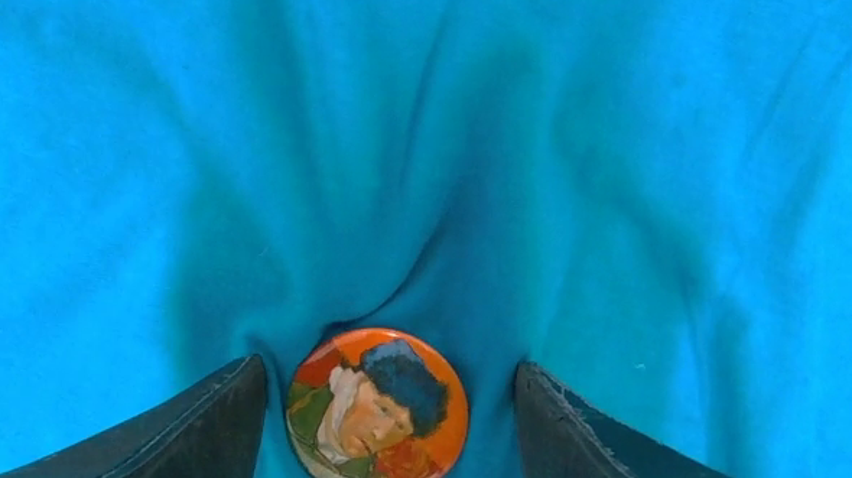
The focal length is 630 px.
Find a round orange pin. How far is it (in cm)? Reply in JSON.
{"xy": [376, 402], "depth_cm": 14.7}
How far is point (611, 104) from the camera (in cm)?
13.7
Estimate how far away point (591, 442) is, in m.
0.09
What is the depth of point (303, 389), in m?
0.15
